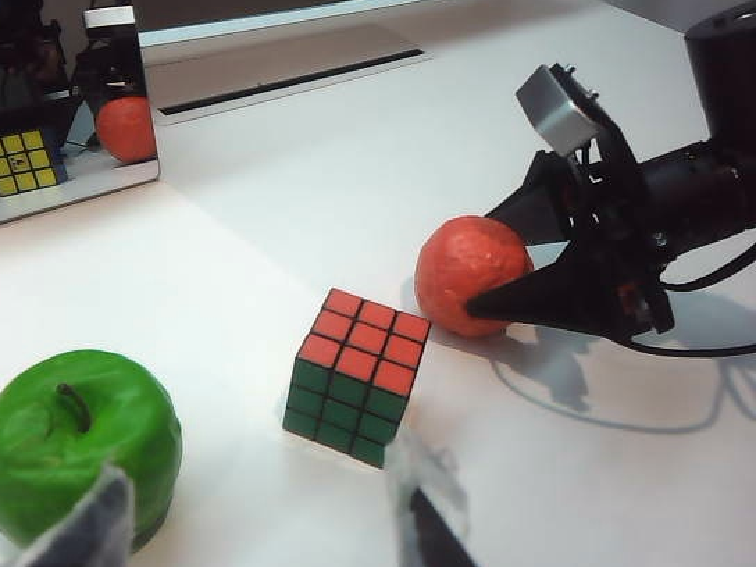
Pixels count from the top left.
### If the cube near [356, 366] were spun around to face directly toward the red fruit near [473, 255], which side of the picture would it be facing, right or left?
right

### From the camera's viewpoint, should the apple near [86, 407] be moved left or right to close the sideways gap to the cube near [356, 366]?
right

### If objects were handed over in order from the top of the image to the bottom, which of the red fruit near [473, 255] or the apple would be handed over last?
the apple

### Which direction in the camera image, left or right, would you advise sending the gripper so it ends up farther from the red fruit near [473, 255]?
left

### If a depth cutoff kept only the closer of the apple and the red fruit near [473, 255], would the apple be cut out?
no

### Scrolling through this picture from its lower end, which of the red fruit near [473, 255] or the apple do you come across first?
the apple

